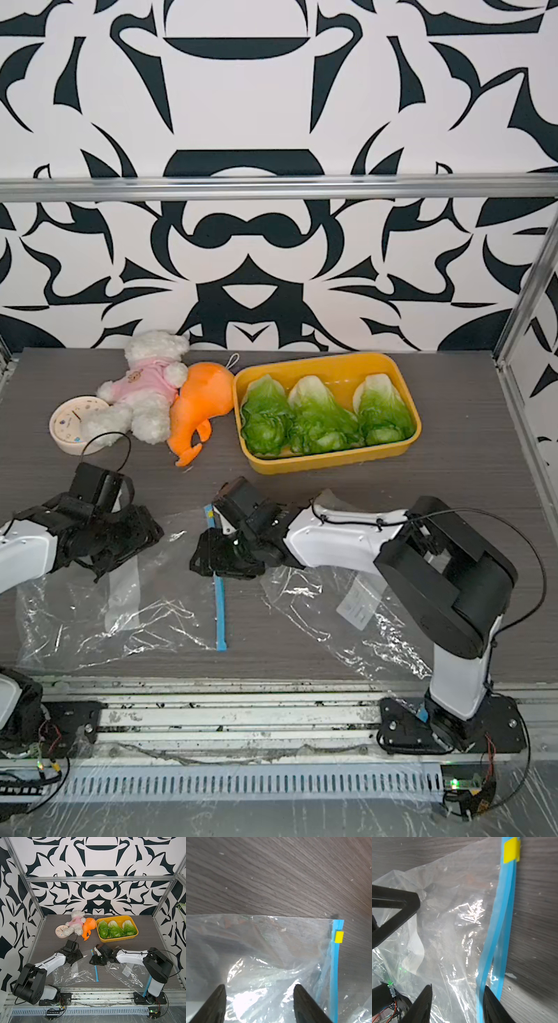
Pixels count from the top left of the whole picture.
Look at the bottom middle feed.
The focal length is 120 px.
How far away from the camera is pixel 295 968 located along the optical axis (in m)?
0.148

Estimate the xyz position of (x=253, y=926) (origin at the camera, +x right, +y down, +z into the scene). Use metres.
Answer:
(-0.022, -0.003, 0.103)

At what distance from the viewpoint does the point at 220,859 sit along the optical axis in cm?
7.5

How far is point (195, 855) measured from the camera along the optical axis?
0.067 metres

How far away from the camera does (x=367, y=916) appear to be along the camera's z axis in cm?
20.6

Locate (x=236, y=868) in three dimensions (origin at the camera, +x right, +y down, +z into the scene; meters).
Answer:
(-0.031, -0.042, 0.083)

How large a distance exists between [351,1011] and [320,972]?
0.148 m

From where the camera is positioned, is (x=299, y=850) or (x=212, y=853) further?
(x=299, y=850)

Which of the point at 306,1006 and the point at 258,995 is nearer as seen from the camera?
the point at 306,1006

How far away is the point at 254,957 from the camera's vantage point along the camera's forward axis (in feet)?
0.368

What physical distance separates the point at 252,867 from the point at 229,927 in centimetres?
4.7

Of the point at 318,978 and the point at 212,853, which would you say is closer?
the point at 212,853

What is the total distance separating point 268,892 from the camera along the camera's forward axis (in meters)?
0.103

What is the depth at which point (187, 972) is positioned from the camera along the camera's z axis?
8.1cm

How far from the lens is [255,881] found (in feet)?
0.307

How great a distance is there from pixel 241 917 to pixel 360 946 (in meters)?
0.200

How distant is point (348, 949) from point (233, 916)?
175 millimetres
